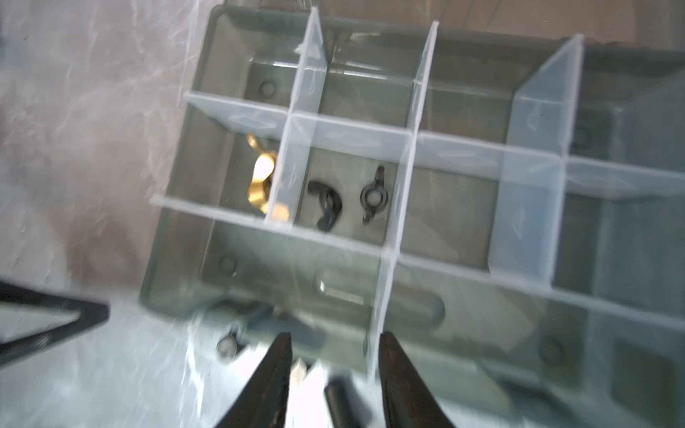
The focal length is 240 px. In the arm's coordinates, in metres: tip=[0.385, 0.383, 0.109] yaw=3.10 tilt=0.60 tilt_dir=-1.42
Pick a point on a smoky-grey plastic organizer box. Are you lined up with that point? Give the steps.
Smoky-grey plastic organizer box: at (178, 293)
Where the gripper would land if lowered straight down: (347, 294)
Error right in the picture ~ -0.122 m
Error up in the picture ~ 0.002 m
Picture right, in the arm's axes = (cos(yaw), sin(yaw)) = (cos(3.10), sin(3.10)) = (-0.999, 0.042)
Picture up, in the arm's axes = (-sin(yaw), cos(yaw)) = (-0.042, -0.999)
Move = error right * picture right + error up * picture up = -0.122 * (-0.999, 0.042) + 0.002 * (-0.042, -0.999) = (0.122, -0.007) m
Target = tip + move = (0.385, 0.383) + (0.122, -0.007) = (0.507, 0.376) m
Length of the move = sqrt(0.122**2 + (-0.007)**2) = 0.122 m
Lined up (within 0.02 m)? 0.122 >= 0.02, so no
